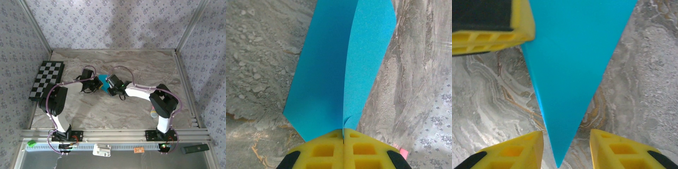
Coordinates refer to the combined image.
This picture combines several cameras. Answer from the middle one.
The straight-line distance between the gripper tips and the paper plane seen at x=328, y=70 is 2 inches.
